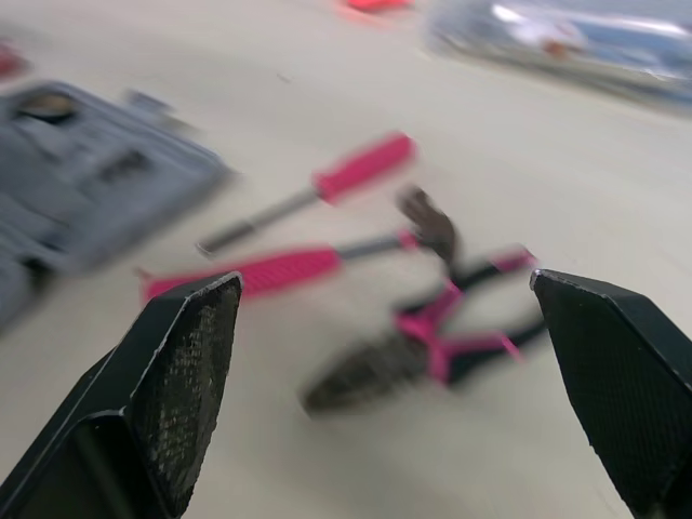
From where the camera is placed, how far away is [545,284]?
9.5 cm

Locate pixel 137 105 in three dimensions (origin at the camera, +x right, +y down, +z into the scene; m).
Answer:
(-0.175, -0.128, 0.352)

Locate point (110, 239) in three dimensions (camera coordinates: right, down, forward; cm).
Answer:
(-12.5, -1.0, 22.3)

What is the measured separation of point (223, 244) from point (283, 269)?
0.047 m

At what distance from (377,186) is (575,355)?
21.9cm

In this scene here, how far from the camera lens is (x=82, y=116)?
31.6cm

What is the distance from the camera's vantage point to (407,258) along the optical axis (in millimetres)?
243

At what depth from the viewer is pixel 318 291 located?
0.739 feet

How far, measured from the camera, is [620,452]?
2.71 inches

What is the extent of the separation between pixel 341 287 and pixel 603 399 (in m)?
0.163

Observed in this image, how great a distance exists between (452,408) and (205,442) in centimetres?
12.4

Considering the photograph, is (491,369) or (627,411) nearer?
(627,411)

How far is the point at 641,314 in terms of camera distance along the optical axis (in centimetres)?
6.8

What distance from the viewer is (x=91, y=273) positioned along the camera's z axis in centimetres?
22.5

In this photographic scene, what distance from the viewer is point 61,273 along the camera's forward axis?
0.712ft

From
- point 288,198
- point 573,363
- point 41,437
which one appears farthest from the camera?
point 288,198

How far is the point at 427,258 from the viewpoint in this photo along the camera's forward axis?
0.796 ft

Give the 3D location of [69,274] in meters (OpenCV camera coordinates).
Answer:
(-0.143, 0.008, 0.217)

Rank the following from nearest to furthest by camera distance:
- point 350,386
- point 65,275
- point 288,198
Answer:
point 350,386 < point 65,275 < point 288,198

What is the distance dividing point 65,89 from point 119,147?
100mm

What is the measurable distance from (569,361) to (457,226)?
0.183 m

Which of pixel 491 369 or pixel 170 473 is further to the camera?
pixel 491 369

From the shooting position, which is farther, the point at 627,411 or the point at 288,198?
the point at 288,198
